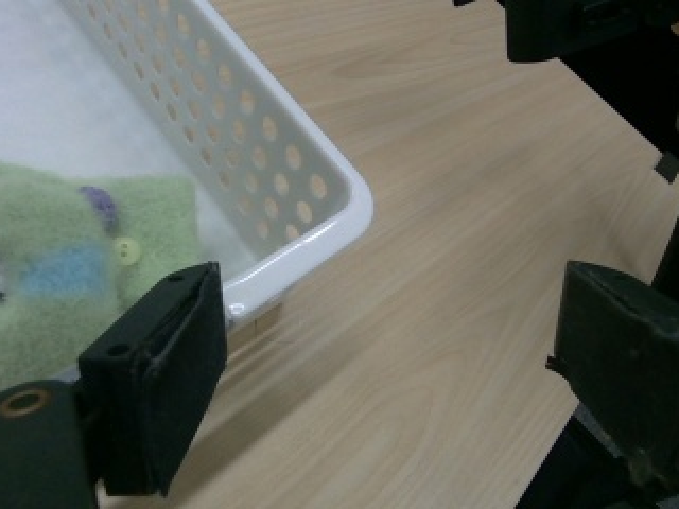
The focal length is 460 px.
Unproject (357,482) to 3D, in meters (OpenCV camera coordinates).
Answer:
(0.008, 0.094, 0.188)

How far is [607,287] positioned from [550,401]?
19.3 cm

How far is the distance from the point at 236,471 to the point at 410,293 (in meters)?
0.122

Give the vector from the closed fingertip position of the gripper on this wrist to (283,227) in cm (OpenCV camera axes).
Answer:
(-3.7, -1.9, 8.4)

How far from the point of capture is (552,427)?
234 mm

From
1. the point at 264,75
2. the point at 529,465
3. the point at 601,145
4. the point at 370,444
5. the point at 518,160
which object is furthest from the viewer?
the point at 601,145

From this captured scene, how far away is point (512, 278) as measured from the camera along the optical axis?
0.280 meters

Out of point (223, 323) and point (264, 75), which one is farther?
point (264, 75)

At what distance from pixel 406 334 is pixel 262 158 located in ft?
0.368

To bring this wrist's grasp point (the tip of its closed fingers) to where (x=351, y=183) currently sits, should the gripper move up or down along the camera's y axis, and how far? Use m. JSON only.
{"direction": "up", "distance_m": 0.032}

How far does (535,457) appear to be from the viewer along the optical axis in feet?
0.732

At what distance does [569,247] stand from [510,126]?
11.5 centimetres

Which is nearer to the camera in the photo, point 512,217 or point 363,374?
point 363,374

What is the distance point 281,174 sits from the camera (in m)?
0.185

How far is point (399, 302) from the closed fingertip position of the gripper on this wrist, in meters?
0.131

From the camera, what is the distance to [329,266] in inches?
9.40

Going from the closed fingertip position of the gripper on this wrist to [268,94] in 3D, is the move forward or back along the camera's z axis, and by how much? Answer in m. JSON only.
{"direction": "forward", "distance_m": 0.057}

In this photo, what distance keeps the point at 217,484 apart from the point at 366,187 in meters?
0.121

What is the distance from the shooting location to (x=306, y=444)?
0.620 feet

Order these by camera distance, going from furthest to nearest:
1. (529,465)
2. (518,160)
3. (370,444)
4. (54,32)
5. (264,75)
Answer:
(518,160)
(54,32)
(529,465)
(370,444)
(264,75)

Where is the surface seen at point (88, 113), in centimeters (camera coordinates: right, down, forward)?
(-12.7, -7.2, 23.7)

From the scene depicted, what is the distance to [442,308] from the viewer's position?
0.249m

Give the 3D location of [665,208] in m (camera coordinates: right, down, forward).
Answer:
(0.284, -0.040, 0.388)

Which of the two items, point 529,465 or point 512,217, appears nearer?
point 529,465

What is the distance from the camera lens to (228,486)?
17.2 cm

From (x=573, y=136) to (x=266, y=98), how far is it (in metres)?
0.327

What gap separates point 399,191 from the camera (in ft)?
0.935
